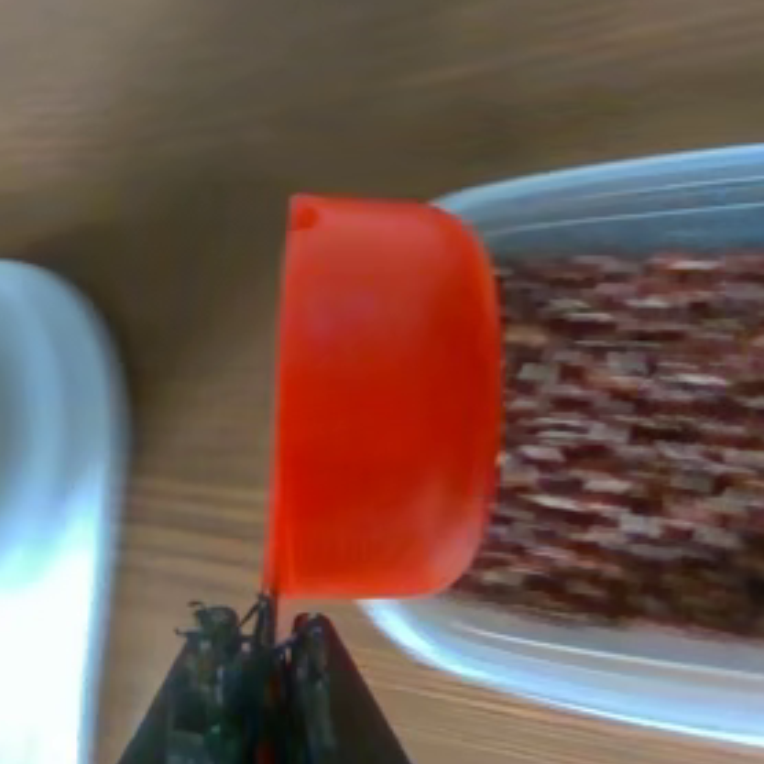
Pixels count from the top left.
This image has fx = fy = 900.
1. What would you say the width of the orange scoop is?
A) 41 millimeters
B) 63 millimeters
C) 27 millimeters
D) 96 millimeters
C
2. Could you tell me how long the orange scoop is in the real world?
A) 33 millimeters
B) 50 millimeters
C) 22 millimeters
B
3. What distance separates the orange scoop from the camera?
A) 56 millimeters
B) 104 millimeters
B
